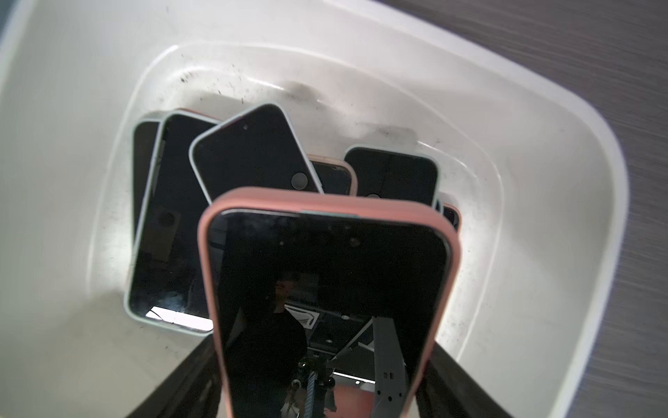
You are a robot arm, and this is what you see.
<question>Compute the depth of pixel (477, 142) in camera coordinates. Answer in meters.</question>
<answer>About 0.176 m from the camera.</answer>
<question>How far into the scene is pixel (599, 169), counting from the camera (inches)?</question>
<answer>About 5.3 in.</answer>
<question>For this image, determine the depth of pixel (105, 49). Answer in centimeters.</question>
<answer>14.2 cm.</answer>
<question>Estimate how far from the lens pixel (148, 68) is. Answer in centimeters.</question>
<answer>It's roughly 16.9 cm from the lens.</answer>
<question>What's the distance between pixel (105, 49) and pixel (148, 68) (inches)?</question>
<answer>About 1.1 in.</answer>
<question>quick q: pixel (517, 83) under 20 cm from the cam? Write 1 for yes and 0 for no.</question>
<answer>1</answer>
